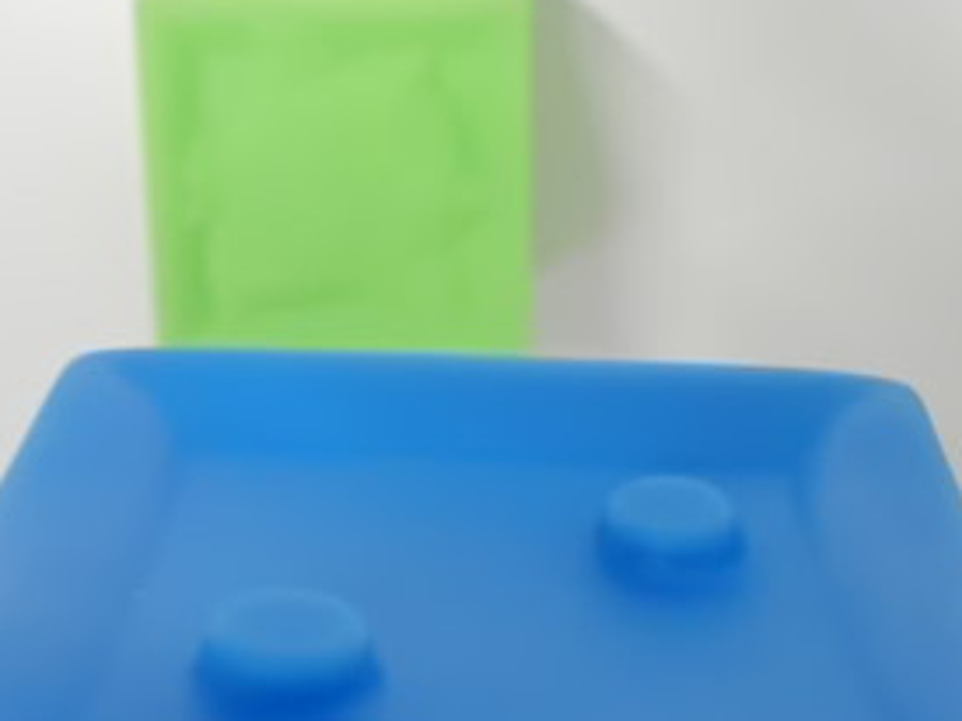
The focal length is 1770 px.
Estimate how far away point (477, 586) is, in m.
0.086
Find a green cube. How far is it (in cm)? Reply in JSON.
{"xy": [330, 103], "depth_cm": 24.1}
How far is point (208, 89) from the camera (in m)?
0.240
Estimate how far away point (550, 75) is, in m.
0.290
